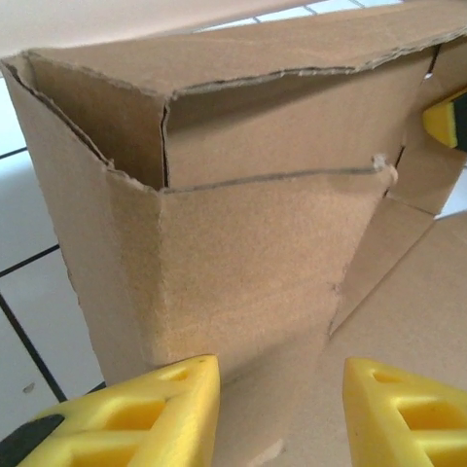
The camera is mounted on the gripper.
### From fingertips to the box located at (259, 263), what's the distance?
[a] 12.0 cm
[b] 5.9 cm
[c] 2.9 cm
[c]

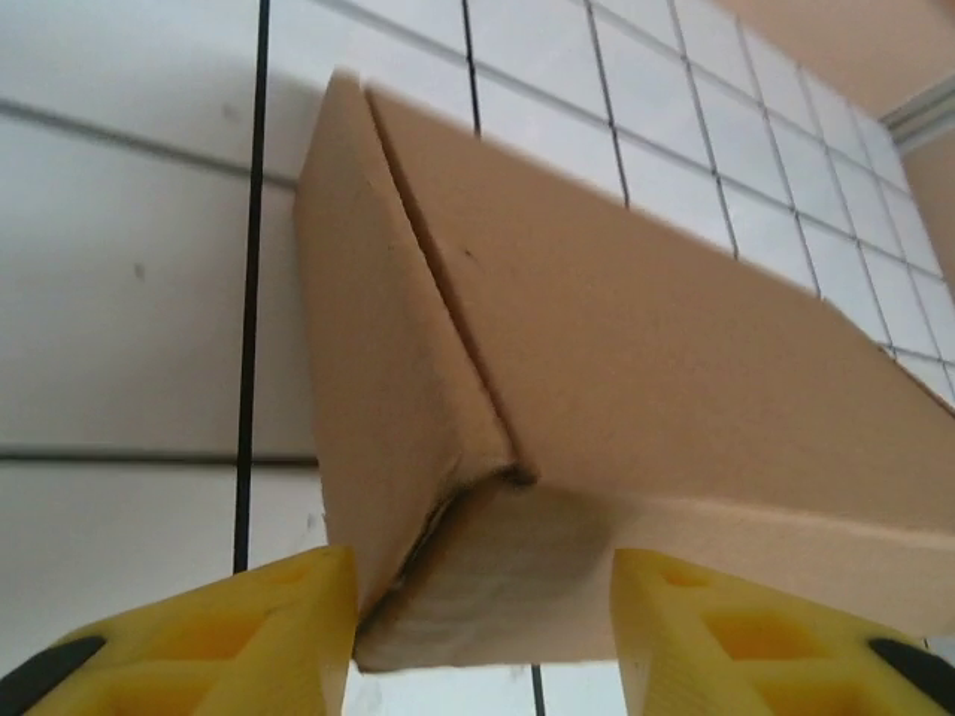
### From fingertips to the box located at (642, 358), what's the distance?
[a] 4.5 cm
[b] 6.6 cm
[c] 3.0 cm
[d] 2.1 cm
[b]

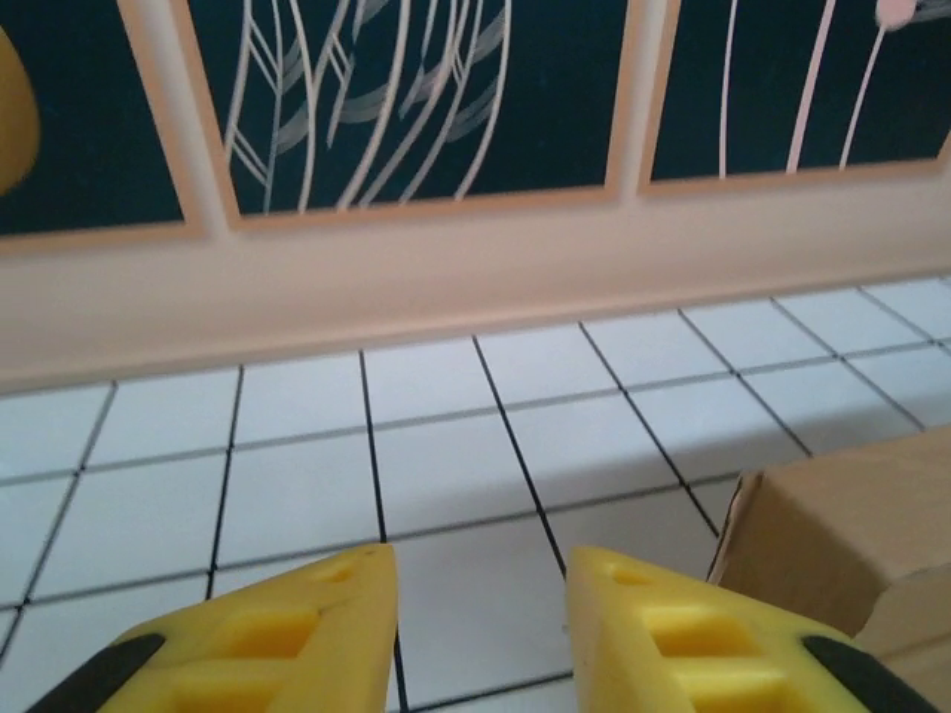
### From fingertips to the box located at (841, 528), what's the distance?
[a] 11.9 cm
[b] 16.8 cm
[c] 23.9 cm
[a]

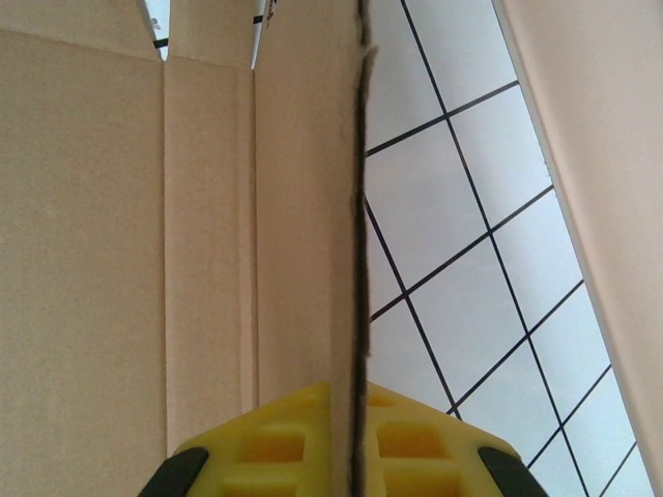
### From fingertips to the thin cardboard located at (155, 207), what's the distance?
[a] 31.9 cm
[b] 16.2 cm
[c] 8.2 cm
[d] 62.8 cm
[b]

